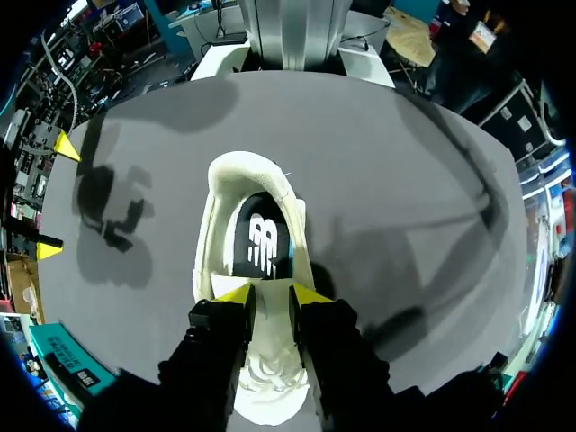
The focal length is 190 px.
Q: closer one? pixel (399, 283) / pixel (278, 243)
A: pixel (278, 243)
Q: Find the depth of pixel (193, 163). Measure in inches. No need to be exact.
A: 9
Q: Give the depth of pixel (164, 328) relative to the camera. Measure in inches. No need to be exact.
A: 7
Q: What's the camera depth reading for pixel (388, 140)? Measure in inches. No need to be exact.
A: 9
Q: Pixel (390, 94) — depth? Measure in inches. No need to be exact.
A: 10
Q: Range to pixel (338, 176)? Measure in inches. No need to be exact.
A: 9
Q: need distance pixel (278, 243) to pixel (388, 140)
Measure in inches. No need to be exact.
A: 9
